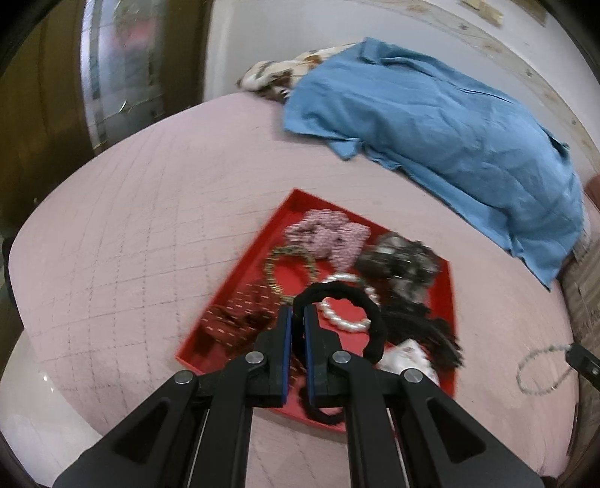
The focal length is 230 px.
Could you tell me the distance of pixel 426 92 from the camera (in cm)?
43.7

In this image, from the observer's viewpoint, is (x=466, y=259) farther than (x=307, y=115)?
No

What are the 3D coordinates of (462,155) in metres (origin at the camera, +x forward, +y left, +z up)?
(0.402, -0.383, 0.223)

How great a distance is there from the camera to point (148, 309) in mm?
176

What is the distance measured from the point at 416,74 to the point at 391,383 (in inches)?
30.66

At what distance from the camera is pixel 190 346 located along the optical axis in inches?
5.70

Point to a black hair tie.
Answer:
(360, 300)

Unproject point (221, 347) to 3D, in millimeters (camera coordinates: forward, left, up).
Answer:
(171, 63, -79)

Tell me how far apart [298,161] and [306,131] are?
11.5 cm

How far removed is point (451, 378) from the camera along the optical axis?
0.162 m

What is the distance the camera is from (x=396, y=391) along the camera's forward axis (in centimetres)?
6.3

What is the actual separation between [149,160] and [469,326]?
0.580m

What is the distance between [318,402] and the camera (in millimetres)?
65

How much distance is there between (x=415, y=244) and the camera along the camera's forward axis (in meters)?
0.245

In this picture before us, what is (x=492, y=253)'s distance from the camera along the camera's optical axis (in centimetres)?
37.9

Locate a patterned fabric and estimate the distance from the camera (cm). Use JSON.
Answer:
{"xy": [274, 75], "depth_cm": 52.1}

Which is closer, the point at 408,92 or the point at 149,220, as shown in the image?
the point at 149,220

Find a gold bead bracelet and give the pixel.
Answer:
(278, 263)

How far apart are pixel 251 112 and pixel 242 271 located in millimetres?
497

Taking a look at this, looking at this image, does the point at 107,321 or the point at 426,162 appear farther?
the point at 426,162

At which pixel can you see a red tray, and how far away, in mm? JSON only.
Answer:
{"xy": [240, 274], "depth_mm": 205}

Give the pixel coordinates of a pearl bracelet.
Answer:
(347,323)
